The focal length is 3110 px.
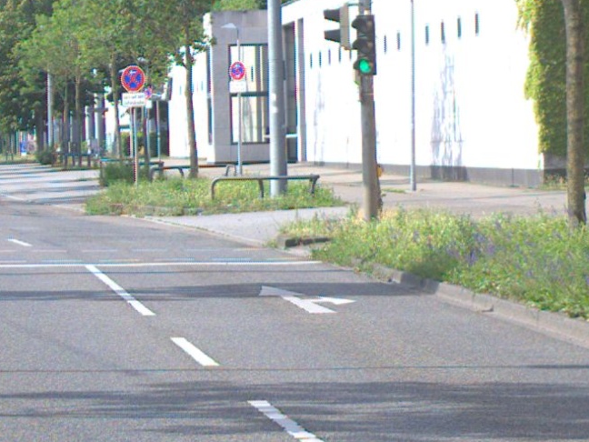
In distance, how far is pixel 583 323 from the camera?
24.2 metres

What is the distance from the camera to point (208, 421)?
16127 mm

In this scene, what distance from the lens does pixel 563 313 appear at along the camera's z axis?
1002 inches

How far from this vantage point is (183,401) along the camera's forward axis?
17.3m

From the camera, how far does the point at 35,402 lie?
17305 millimetres

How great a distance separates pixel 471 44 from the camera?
3041 inches

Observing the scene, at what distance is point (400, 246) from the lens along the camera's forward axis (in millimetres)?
35392

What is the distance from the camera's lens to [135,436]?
1539 cm

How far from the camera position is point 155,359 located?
20.4 metres
